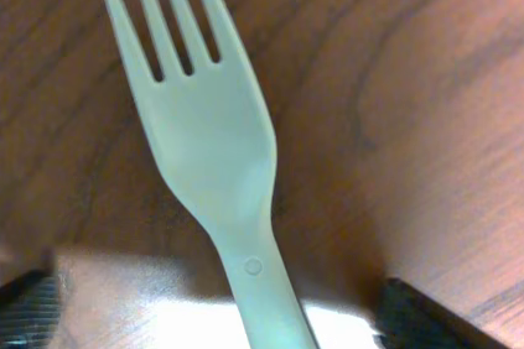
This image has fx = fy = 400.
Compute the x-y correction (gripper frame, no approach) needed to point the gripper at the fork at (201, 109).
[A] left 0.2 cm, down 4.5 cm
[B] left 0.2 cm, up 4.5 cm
B
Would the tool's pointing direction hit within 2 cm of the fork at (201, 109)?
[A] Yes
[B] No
B
